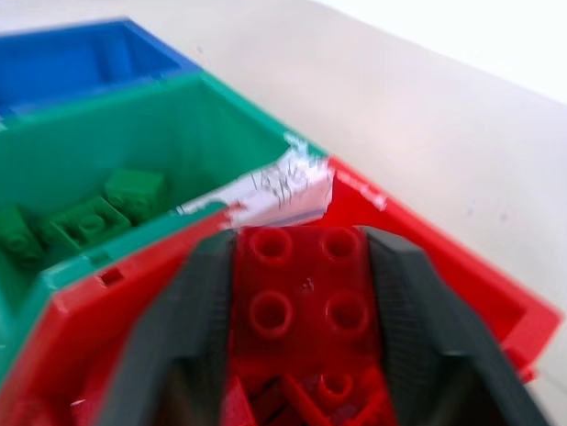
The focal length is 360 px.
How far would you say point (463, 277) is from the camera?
0.476ft

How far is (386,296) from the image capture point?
0.074 m

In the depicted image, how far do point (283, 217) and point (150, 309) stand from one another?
0.110m

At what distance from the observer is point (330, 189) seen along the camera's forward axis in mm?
184

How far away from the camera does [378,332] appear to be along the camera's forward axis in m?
0.075

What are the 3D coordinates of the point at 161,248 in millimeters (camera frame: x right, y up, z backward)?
(-47, -13, -138)

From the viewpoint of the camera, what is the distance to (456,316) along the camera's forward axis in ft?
0.200

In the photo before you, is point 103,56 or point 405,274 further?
point 103,56

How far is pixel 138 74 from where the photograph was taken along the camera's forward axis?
31.4 centimetres

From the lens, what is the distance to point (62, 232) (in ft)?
0.685

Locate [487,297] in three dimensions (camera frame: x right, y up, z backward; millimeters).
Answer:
(79, -33, -141)

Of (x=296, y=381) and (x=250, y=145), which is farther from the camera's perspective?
(x=250, y=145)

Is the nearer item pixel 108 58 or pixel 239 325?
pixel 239 325

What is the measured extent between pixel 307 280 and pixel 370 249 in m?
0.017

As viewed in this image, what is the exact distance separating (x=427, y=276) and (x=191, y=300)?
44 millimetres

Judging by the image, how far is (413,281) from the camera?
67 millimetres

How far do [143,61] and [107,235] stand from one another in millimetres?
163
